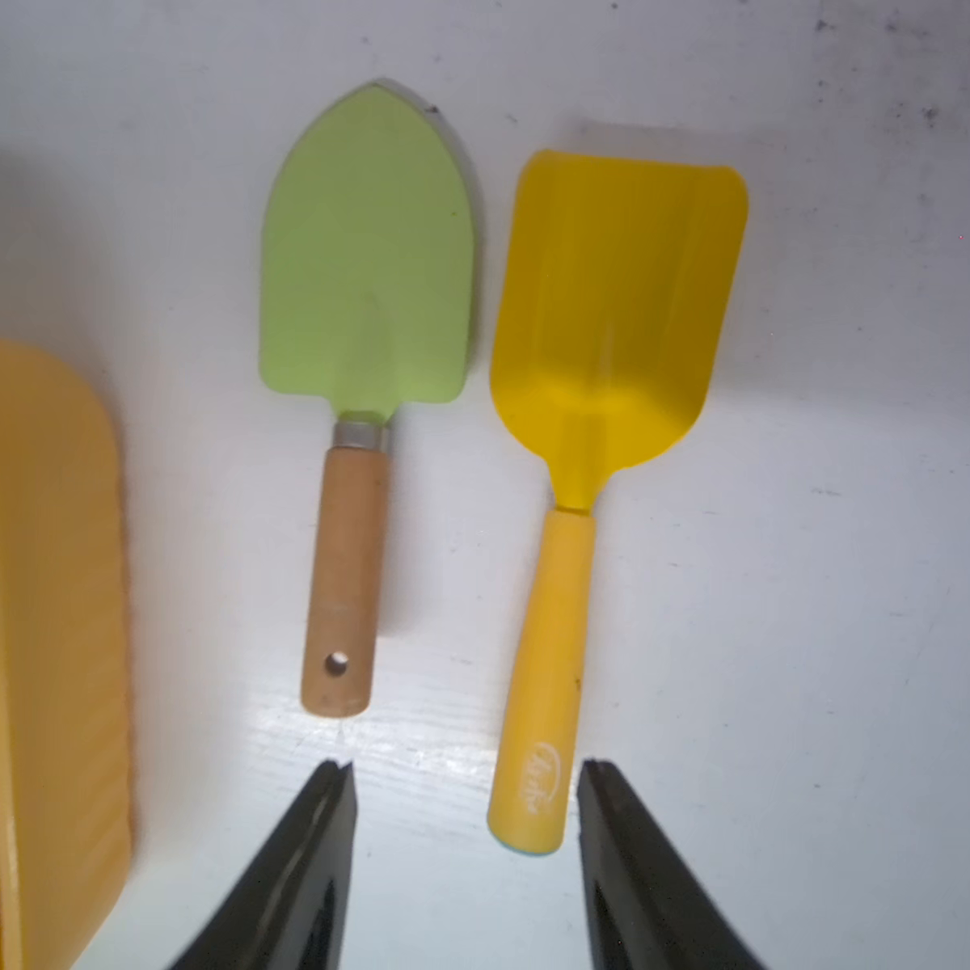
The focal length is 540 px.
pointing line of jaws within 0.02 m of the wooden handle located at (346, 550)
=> no
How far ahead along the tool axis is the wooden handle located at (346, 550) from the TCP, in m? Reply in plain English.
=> Roughly 0.081 m ahead of the tips.
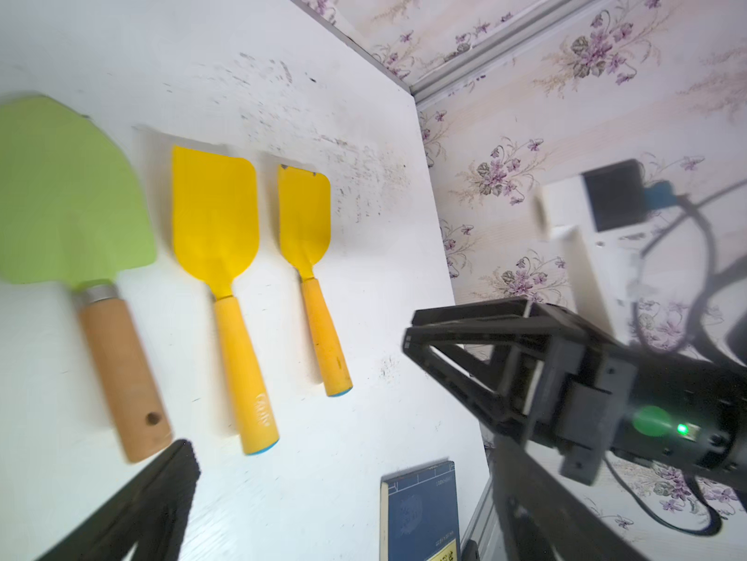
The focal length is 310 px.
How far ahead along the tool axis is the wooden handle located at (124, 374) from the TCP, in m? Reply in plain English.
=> Roughly 0.064 m ahead of the tips.
